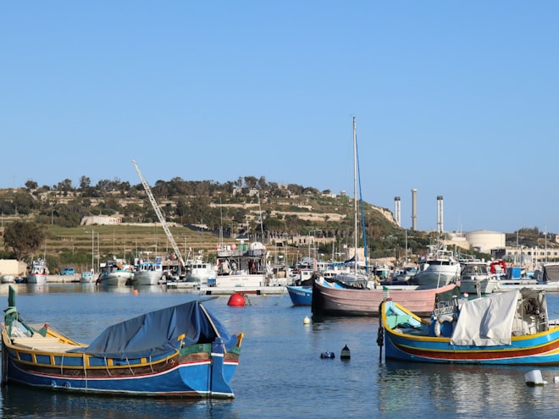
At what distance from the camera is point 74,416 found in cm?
2970

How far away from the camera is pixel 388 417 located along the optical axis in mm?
29062

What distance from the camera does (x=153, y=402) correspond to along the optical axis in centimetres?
3121

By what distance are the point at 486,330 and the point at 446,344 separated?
1.70 meters

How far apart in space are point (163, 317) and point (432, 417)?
355 inches

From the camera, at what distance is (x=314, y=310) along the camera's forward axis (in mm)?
71862

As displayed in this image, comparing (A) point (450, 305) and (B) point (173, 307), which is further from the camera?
(A) point (450, 305)

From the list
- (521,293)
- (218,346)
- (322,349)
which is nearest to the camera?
(218,346)

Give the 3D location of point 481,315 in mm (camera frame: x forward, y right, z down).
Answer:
(39337, 7994, 4191)

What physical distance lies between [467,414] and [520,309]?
35.9 feet

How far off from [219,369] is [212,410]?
1501 mm

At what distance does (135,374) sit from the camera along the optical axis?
103ft

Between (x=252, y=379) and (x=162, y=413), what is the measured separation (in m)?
8.66

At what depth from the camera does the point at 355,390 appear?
3475 centimetres

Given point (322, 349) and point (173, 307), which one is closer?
point (173, 307)

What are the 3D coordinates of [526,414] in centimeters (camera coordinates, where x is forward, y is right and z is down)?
(2906, 725, 602)

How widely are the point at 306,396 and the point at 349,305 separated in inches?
1466

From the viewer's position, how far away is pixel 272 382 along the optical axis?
37.0 meters

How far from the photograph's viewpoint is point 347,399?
32.6 m

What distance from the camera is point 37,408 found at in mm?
31300

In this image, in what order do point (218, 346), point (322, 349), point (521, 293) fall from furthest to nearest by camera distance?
point (322, 349) → point (521, 293) → point (218, 346)

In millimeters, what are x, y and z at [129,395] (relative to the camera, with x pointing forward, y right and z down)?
(31991, -4788, 5940)
